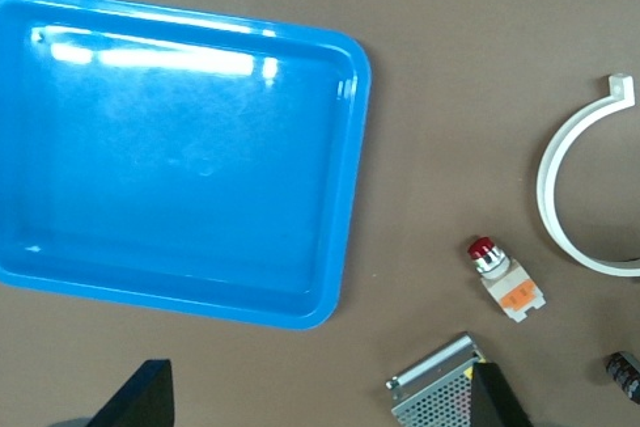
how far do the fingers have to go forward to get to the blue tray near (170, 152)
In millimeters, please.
307 mm
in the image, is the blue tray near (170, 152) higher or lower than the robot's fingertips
higher
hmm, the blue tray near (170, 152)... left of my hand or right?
left
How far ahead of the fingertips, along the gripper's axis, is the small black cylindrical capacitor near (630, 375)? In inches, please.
11.4 in
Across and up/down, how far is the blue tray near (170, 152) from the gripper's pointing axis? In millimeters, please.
left: 158 mm, up: 77 mm
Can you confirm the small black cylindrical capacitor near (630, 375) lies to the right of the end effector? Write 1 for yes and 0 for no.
1
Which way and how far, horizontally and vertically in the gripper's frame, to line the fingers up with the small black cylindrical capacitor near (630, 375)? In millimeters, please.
right: 264 mm, down: 127 mm
